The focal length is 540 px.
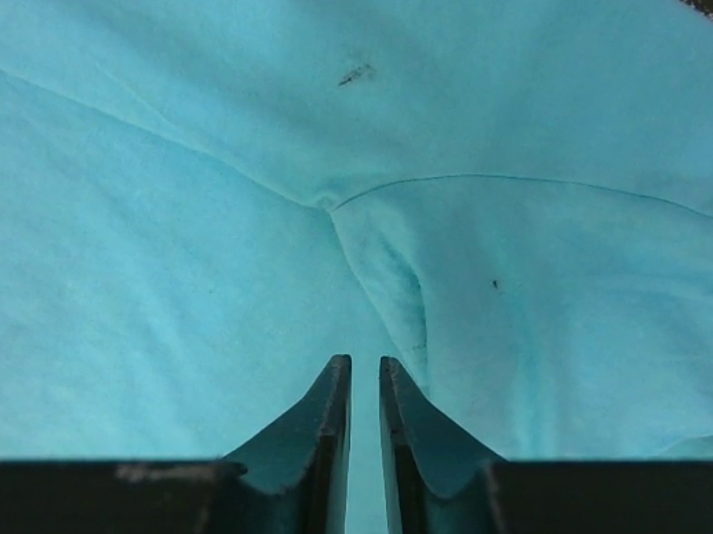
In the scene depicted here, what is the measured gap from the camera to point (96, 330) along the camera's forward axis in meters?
0.201

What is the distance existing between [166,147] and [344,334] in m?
0.091

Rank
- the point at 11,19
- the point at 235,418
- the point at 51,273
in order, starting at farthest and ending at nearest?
the point at 235,418, the point at 51,273, the point at 11,19

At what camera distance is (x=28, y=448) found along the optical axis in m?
0.219

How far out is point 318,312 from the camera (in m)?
0.203

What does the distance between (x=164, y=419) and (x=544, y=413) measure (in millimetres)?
157

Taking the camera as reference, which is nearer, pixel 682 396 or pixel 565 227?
pixel 565 227

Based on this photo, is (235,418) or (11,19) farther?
(235,418)

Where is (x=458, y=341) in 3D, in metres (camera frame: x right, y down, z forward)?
(0.040, 0.029, 0.209)

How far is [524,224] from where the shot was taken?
193 millimetres

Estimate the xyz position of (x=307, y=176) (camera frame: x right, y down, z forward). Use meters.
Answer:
(-0.017, -0.031, 0.185)

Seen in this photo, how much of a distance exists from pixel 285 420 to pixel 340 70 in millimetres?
120

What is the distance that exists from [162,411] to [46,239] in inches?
3.06

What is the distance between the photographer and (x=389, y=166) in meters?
0.185

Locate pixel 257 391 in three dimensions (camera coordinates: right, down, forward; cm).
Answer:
(-3.9, 5.0, 21.2)

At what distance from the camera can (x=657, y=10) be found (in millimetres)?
171

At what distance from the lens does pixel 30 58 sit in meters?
0.171

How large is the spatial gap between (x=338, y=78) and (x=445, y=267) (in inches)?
2.95

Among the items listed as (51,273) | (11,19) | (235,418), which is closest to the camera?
(11,19)

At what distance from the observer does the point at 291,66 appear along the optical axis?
0.173m

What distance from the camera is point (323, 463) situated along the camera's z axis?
7.9 centimetres

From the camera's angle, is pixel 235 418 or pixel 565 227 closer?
pixel 565 227

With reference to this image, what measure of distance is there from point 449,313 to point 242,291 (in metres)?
0.078
